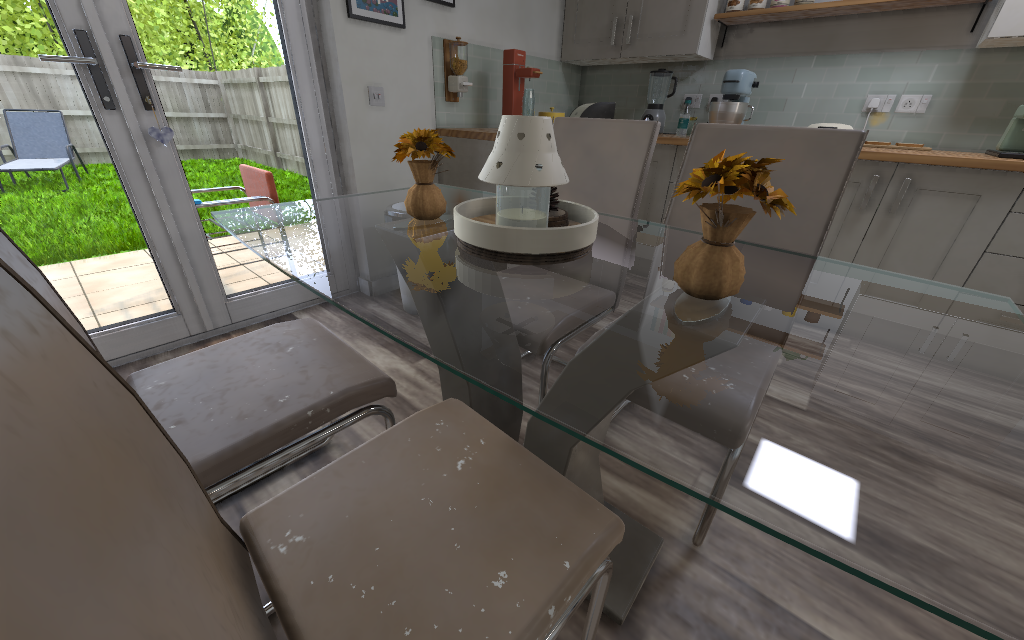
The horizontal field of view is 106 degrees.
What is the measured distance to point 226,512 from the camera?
1.083 meters

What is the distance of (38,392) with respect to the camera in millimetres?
268

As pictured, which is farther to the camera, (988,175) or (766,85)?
(766,85)

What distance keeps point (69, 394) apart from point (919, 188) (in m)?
2.674

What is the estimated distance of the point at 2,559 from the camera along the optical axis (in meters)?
0.152

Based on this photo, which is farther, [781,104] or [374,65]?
[781,104]

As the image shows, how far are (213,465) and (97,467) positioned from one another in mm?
471

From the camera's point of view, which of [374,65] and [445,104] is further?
[445,104]

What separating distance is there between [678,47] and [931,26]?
1170 millimetres

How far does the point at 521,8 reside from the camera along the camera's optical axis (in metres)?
2.481

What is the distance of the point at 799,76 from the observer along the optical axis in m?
2.298

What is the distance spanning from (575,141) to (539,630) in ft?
4.485

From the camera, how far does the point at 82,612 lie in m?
0.169

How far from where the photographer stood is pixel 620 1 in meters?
2.501

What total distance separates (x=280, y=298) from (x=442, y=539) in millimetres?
1944

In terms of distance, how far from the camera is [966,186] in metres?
1.648

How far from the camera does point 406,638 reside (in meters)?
0.446

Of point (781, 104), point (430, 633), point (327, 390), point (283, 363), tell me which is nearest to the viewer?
point (430, 633)

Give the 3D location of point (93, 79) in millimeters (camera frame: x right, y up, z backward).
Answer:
(-1444, 830, -1347)

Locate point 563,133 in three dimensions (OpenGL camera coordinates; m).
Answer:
(0.185, 0.668, -1.399)

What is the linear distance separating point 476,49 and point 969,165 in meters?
2.417

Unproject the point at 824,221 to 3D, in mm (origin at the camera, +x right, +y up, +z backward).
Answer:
(777, 245, -971)

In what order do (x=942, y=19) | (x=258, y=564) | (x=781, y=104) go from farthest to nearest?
(x=781, y=104), (x=942, y=19), (x=258, y=564)
